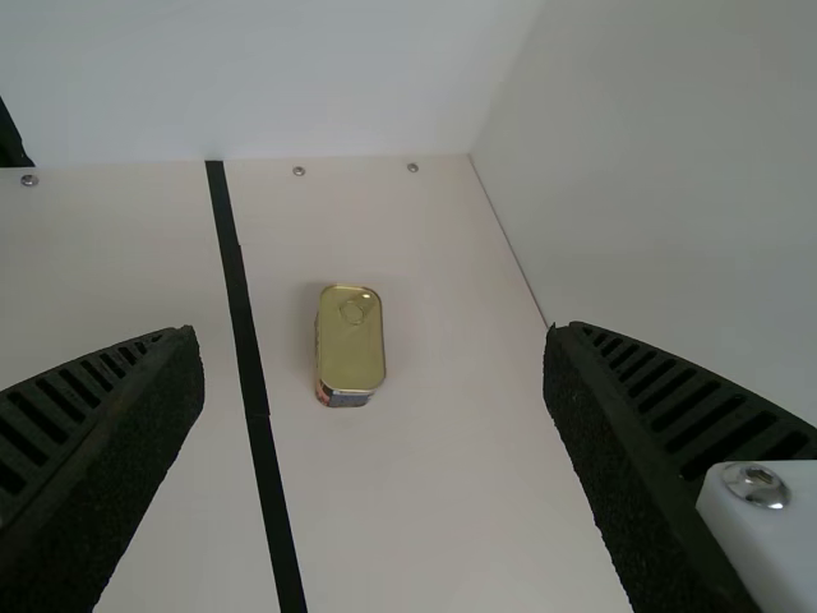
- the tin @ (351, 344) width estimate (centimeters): 5.7
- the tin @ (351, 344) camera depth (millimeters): 425
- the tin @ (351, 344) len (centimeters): 10.6
